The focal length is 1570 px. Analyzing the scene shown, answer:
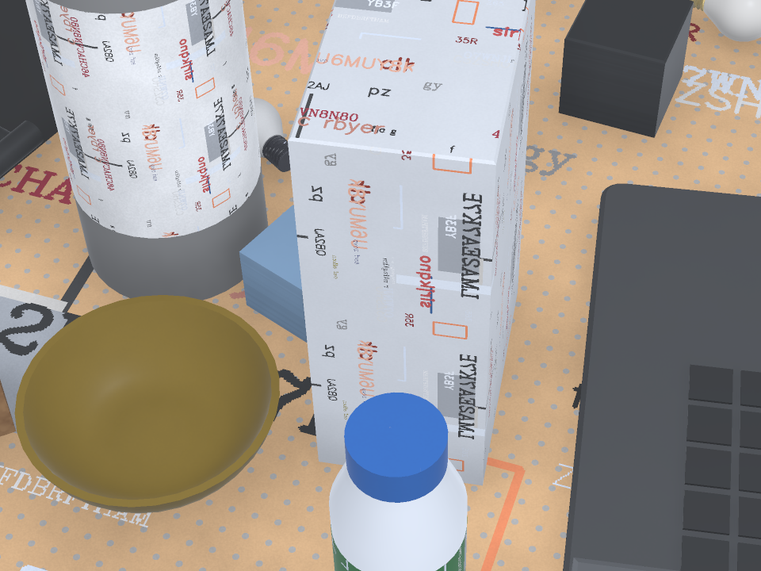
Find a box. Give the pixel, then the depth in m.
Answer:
[413, 210], 0.471 m

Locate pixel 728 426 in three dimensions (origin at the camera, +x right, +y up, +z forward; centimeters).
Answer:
(12.7, -5.1, 57.3)

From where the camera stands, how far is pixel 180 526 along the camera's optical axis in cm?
56.6

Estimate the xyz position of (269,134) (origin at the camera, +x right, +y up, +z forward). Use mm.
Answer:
(-47, 65, 672)

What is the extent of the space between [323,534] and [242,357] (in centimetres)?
7.6

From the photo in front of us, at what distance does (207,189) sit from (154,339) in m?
0.062

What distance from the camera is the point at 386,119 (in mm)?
462

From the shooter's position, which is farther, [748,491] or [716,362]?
[716,362]

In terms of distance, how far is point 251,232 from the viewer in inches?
24.92

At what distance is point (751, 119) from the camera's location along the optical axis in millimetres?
698

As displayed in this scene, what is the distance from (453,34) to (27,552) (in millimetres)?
240

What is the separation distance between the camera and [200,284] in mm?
629

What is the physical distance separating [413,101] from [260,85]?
265 mm

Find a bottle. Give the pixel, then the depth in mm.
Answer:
(398, 491), 447 mm

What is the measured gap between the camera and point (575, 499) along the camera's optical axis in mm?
555

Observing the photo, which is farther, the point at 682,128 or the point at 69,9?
the point at 682,128

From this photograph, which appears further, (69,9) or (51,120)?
(51,120)

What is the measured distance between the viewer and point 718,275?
0.623m

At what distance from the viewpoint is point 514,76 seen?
47.6 centimetres
